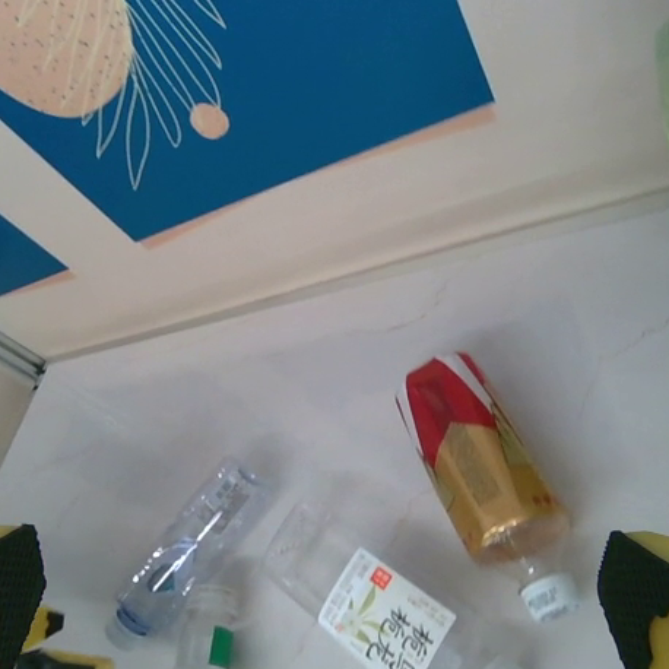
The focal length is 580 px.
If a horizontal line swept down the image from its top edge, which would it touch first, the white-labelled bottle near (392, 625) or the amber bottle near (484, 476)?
the amber bottle
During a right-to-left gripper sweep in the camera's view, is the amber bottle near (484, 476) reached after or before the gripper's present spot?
before
